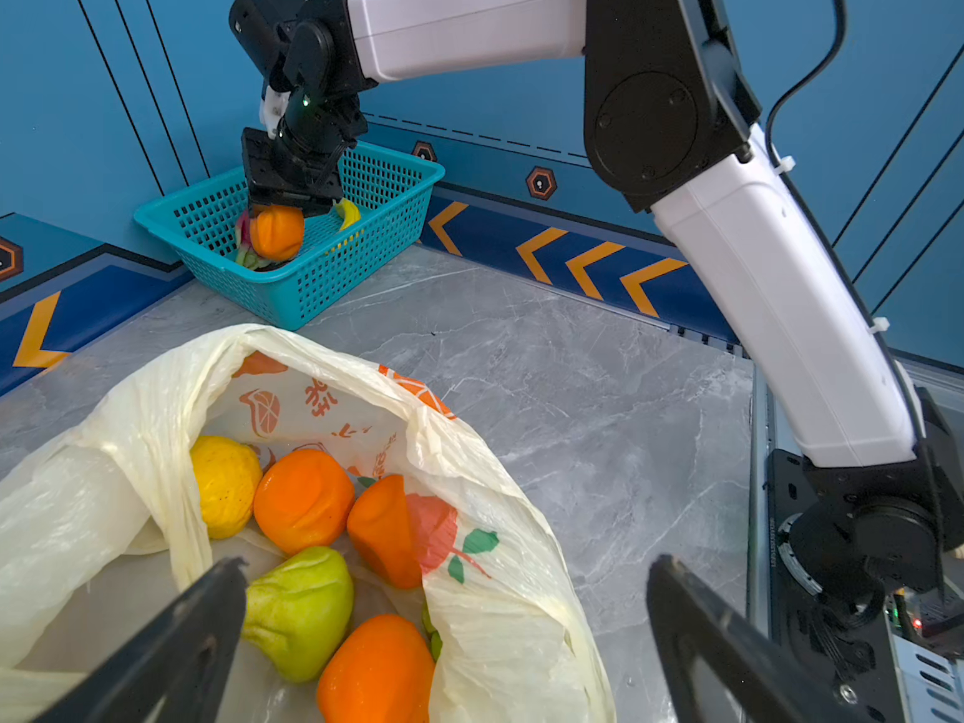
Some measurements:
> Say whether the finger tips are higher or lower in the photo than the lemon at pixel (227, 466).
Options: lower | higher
lower
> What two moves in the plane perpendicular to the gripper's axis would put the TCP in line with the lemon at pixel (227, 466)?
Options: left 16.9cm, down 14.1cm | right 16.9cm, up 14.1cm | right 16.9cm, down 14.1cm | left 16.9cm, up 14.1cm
left 16.9cm, down 14.1cm
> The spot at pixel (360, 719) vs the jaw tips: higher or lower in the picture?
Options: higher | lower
lower
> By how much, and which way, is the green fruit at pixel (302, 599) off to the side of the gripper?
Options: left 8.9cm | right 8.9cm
left 8.9cm
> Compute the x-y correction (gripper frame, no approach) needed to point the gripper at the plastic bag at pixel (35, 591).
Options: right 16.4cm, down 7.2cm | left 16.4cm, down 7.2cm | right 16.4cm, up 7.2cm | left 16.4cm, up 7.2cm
left 16.4cm, down 7.2cm
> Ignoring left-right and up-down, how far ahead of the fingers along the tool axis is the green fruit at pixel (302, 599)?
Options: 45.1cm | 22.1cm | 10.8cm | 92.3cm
10.8cm
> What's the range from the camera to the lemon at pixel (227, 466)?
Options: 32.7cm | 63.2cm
32.7cm
